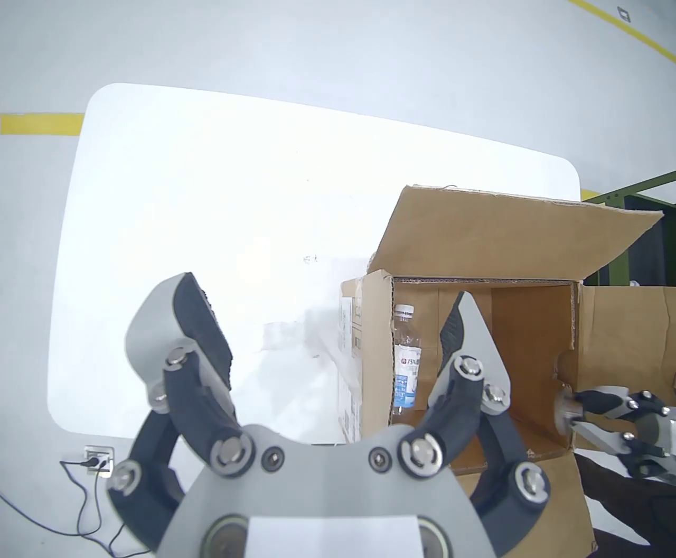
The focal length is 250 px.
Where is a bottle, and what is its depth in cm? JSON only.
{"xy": [407, 342], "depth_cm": 40.4}
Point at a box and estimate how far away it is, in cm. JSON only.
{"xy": [522, 254], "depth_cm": 26.7}
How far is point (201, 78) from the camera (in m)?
0.993
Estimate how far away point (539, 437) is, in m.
0.346
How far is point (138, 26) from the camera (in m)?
0.957
